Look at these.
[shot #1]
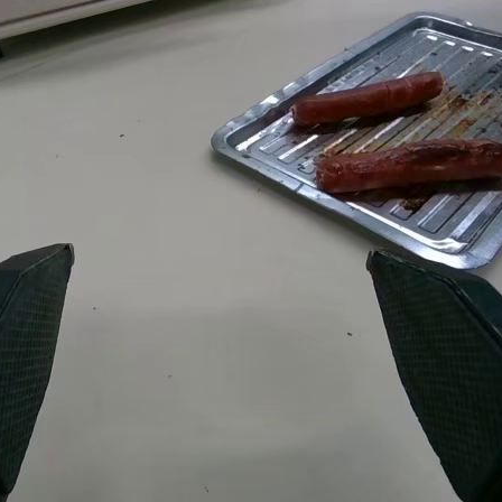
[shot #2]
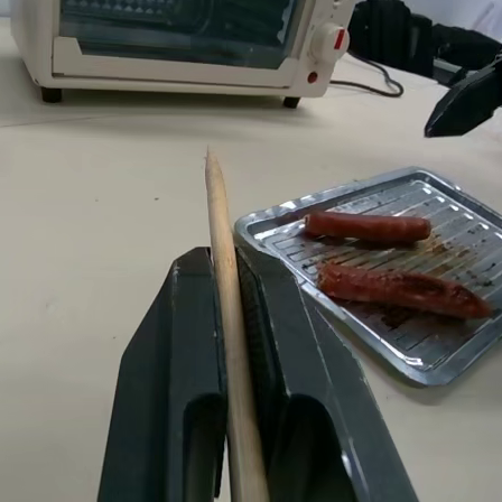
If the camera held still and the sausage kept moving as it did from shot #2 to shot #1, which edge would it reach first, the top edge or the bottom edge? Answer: the top edge
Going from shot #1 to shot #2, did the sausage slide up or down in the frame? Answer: down
